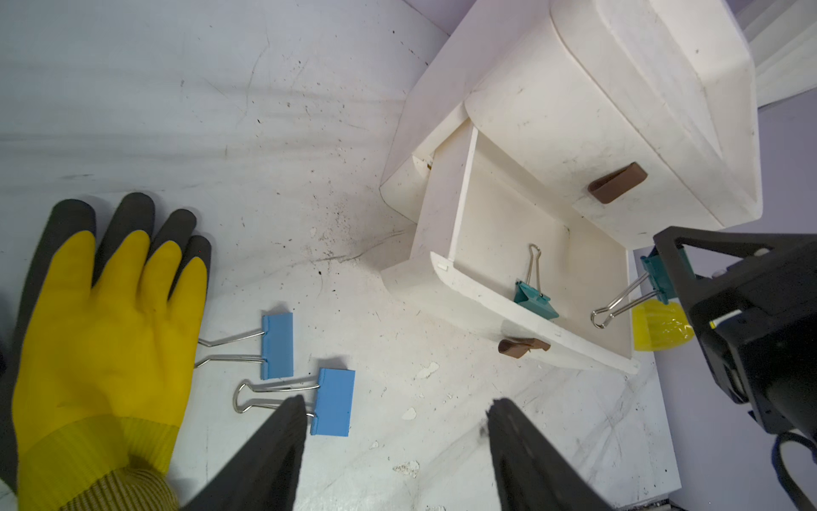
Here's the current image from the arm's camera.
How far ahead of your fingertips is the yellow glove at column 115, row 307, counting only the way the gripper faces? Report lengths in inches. about 3.7 inches
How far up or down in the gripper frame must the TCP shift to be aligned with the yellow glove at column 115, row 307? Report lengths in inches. 1.2 inches down
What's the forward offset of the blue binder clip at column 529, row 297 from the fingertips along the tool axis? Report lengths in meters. about 0.194 meters
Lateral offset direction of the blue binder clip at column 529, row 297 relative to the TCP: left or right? right
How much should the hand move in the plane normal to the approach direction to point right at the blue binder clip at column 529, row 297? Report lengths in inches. 5.4 inches right; 3.7 inches down
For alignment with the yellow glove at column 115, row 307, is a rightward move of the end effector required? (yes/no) no
